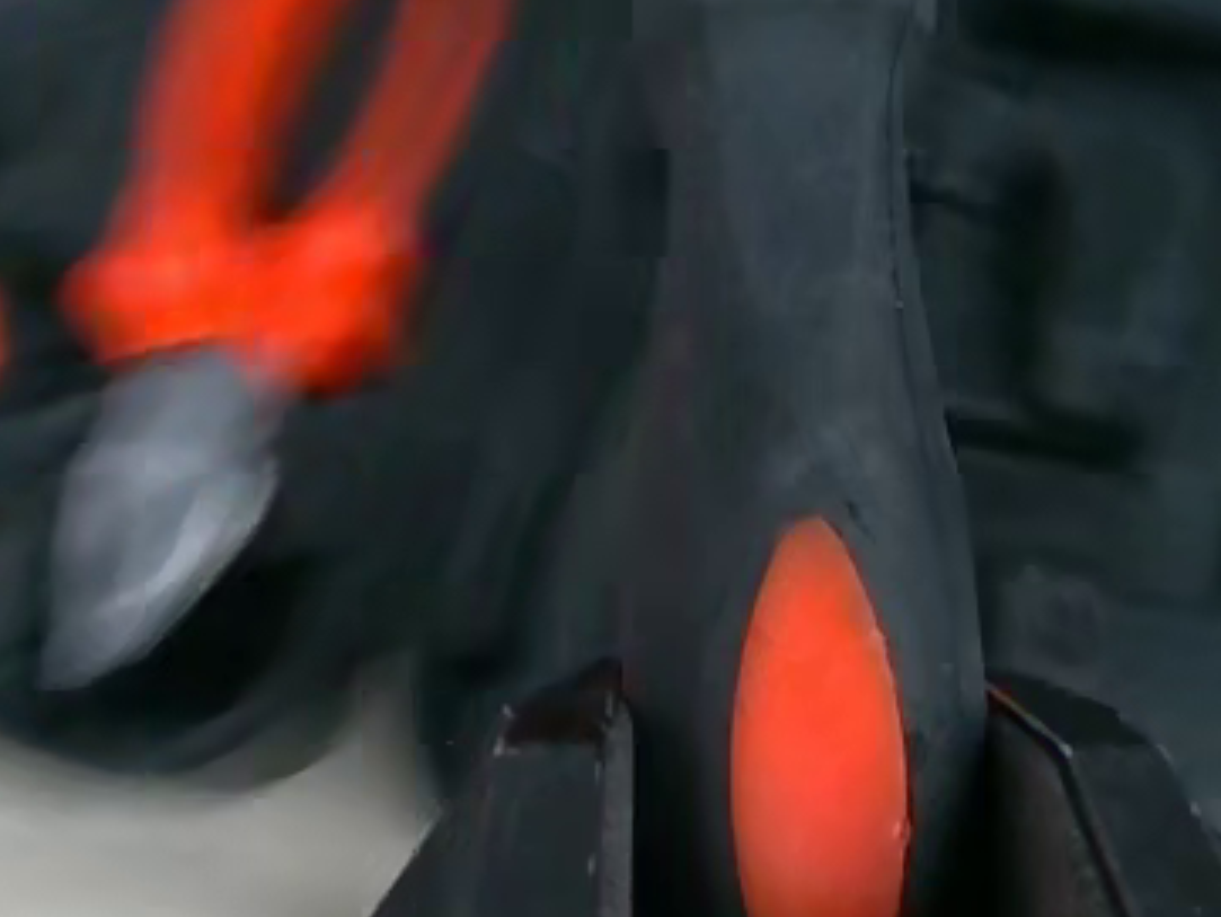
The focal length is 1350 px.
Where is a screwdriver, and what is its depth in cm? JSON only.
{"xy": [803, 617], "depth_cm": 7.8}
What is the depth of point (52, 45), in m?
0.21
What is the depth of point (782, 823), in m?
0.08
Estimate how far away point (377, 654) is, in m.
0.17
